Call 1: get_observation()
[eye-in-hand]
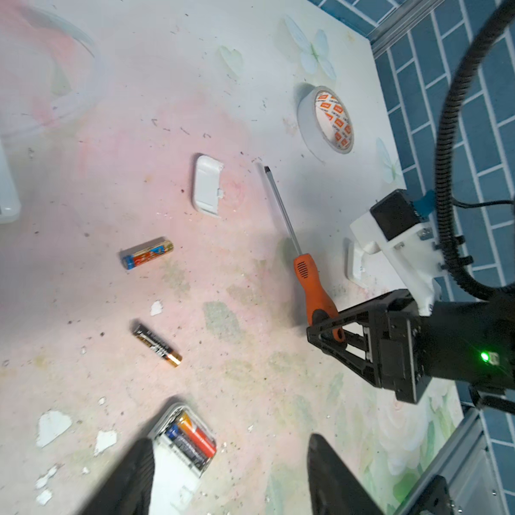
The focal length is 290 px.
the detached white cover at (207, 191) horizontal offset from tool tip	1.7 centimeters to the left
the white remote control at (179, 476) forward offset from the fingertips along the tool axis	7.8 centimeters
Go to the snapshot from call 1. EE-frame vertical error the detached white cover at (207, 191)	3.3 centimeters up
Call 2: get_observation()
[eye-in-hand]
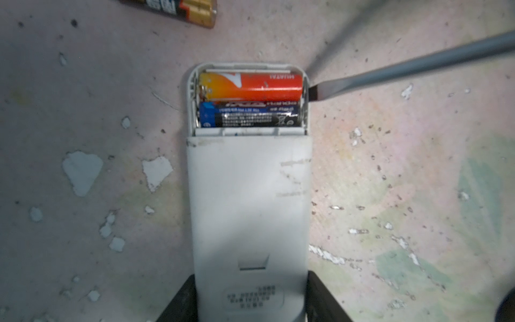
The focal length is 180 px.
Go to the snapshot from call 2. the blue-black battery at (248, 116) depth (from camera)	7.5 centimeters
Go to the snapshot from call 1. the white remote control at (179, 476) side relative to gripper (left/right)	Left
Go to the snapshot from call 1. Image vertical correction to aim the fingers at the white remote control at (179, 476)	Down
